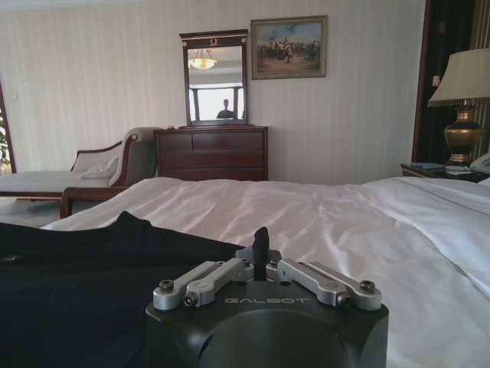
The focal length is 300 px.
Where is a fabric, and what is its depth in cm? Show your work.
Location: (104, 170)
Edges: (83, 179), (117, 165)
Size in pixels = √((117 − 83)² + (179 − 165)²) = 37 px
Actual size ≈ 38.7 cm
Depth = focal length × actual size / size in pixels = 300 × 38.7 / 37 = 313.8 cm
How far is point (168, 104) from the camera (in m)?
3.464
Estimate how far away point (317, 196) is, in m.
1.283
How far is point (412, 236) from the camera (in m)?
0.749
